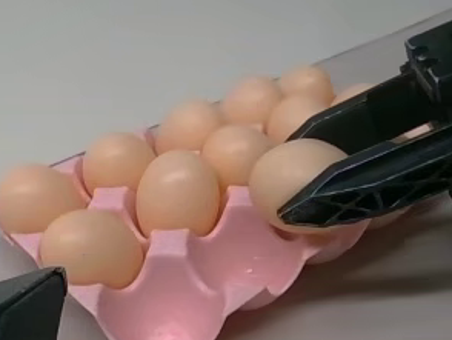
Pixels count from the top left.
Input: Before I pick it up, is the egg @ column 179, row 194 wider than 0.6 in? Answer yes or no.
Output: Yes.
